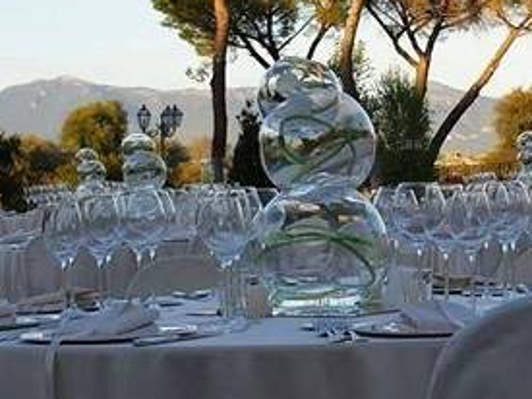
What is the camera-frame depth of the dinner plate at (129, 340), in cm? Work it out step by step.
Edges: (21, 341), (201, 333)
True span across the view ≈ 30.9 cm
Apparent span = √((201 − 21)² + (341 − 333)²) = 180 px
Focal length ≈ 1500 px
Distance from the camera = focal length × true span ÷ apparent span = 1500 × 30.9 ÷ 180 = 257.5 cm
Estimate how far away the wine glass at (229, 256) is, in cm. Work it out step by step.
Edges: (227, 186), (227, 325)
True span across the view ≈ 28.2 cm
Apparent span = 325 − 186 = 139 px
Distance from the camera = focal length × true span ÷ apparent span = 1500 × 28.2 ÷ 139 = 304.3 cm
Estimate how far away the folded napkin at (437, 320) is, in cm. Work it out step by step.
Edges: (398, 316), (476, 316)
True span across the view ≈ 12.9 cm
Apparent span = 476 − 398 = 78 px
Distance from the camera = focal length × true span ÷ apparent span = 1500 × 12.9 ÷ 78 = 248.1 cm
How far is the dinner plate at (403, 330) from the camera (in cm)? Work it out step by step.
Edges: (350, 328), (455, 328)
True span across the view ≈ 17.0 cm
Apparent span = 455 − 350 = 105 px
Distance from the camera = focal length × true span ÷ apparent span = 1500 × 17.0 ÷ 105 = 242.9 cm
